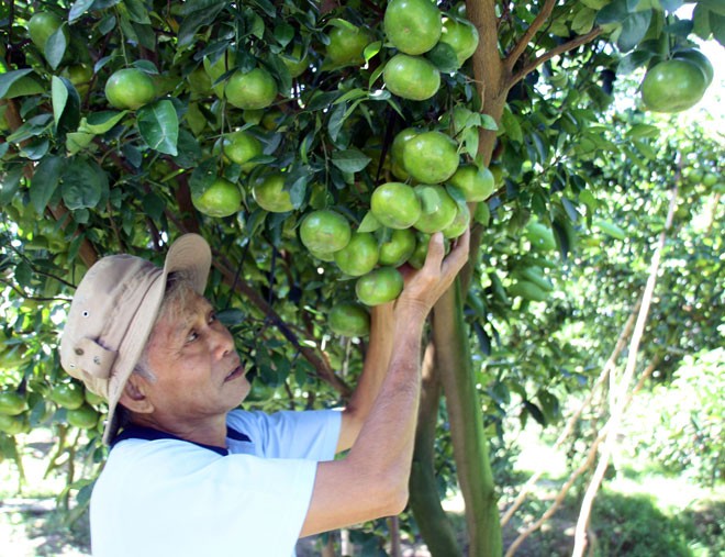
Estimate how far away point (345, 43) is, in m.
1.444
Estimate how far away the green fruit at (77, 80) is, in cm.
166.3
